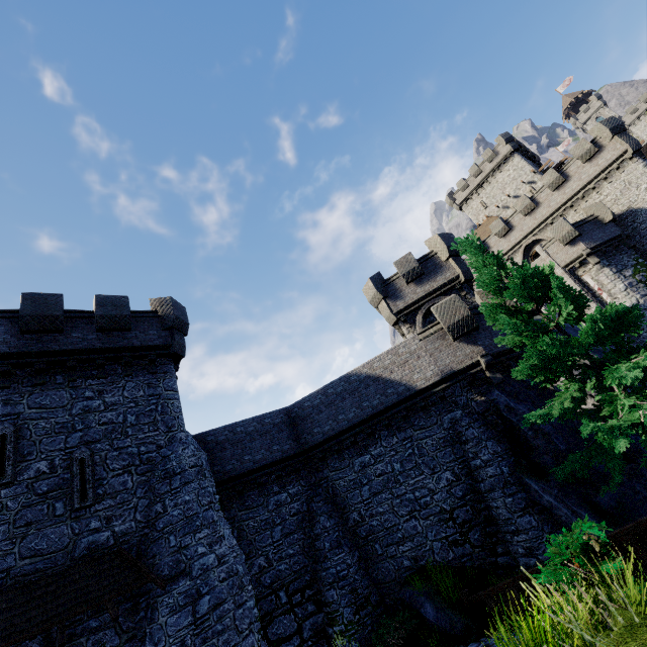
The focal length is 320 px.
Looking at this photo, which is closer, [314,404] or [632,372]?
[632,372]

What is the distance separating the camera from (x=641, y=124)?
69.7 meters

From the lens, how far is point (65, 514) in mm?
10938

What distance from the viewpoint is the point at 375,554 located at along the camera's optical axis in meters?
14.9

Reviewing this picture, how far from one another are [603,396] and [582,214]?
1146 inches

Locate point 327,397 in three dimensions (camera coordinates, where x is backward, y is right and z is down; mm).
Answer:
(-17625, 193, 4048)

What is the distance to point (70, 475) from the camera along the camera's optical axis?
1159 cm

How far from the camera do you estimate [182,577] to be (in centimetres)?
1088

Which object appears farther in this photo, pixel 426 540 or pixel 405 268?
pixel 405 268

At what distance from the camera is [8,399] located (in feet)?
39.3

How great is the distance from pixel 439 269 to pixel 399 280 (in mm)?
2626

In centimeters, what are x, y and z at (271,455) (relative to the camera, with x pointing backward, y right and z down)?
(-1680, -270, 685)

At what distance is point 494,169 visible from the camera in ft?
155

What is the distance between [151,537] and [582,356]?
1541 cm

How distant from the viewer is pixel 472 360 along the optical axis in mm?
15055

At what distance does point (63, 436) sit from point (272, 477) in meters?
9.23

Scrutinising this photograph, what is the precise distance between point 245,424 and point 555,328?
14535 millimetres

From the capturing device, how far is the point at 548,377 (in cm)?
1014

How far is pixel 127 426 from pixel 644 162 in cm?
4102

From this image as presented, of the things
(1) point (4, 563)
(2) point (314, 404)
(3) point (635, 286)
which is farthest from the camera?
(3) point (635, 286)

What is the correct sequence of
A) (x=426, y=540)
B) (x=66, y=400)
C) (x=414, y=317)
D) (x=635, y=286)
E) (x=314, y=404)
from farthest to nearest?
1. (x=635, y=286)
2. (x=414, y=317)
3. (x=314, y=404)
4. (x=426, y=540)
5. (x=66, y=400)

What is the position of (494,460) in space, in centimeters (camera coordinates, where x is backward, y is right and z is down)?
(-1323, 701, 560)

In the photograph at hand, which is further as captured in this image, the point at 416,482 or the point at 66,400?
the point at 416,482
